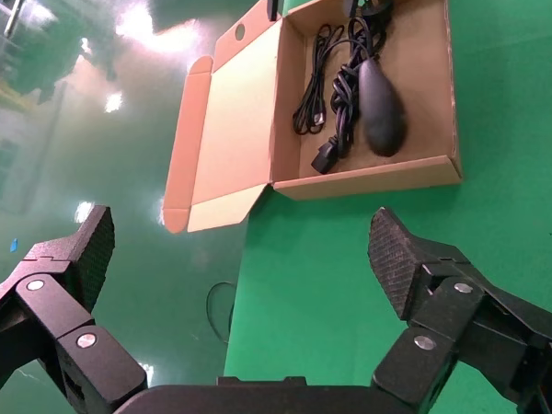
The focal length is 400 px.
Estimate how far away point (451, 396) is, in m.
0.34
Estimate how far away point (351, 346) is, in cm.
39.5
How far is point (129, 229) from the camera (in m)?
1.78
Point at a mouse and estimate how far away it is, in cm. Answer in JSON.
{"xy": [383, 113], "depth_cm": 41.4}
